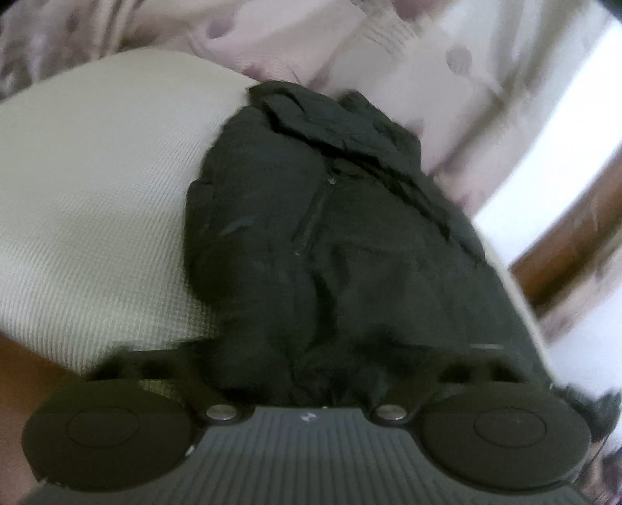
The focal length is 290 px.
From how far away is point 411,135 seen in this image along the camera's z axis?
61.8 cm

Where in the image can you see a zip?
(311, 222)

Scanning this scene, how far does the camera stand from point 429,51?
0.46 m

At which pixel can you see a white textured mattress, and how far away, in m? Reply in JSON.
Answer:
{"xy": [97, 194], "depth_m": 0.157}

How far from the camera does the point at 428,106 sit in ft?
1.90

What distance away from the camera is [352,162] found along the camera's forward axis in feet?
1.21

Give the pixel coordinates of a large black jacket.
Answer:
(331, 233)

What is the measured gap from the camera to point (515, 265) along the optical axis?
893mm

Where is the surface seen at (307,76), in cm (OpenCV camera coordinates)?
(1.2, -38.6, 53.2)

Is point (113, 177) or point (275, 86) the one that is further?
point (275, 86)

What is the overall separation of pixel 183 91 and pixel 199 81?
70mm

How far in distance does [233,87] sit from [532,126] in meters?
0.78

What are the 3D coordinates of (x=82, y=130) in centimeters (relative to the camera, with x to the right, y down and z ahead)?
(-19.2, -11.1, 17.9)

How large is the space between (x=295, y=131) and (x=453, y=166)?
0.55 m

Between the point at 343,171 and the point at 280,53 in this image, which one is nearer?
the point at 343,171

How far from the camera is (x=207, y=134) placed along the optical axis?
0.900 ft

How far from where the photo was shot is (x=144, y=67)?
0.32 metres

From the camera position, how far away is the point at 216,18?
41.3cm

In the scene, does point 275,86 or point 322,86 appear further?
point 322,86

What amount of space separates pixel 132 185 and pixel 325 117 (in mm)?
291
